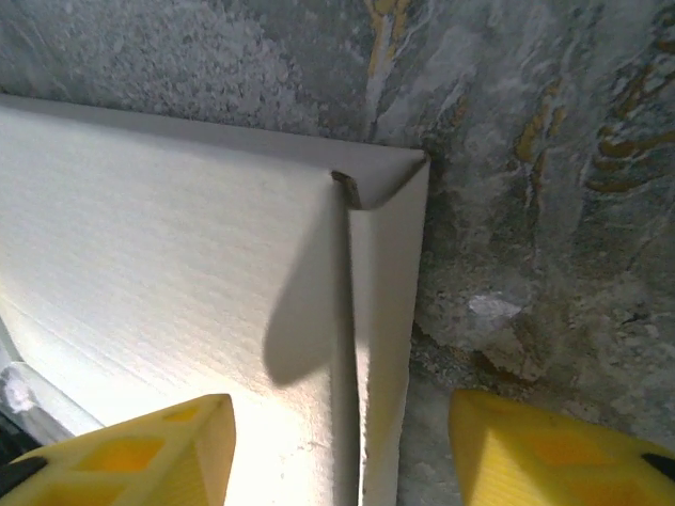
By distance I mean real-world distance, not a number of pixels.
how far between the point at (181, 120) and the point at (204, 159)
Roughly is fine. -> roughly 3 centimetres
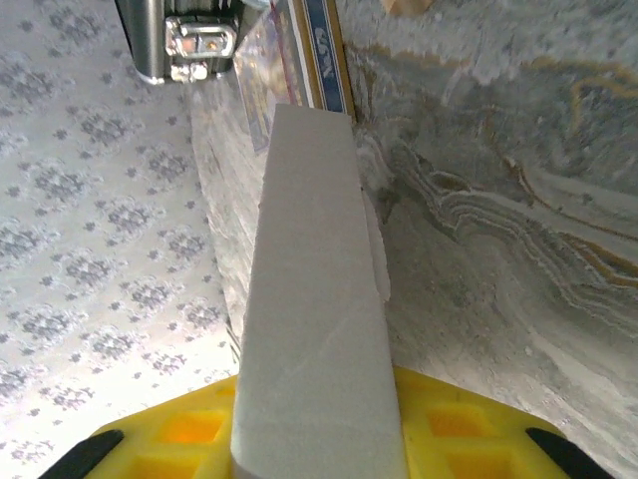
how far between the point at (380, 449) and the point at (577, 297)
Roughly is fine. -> roughly 7 centimetres
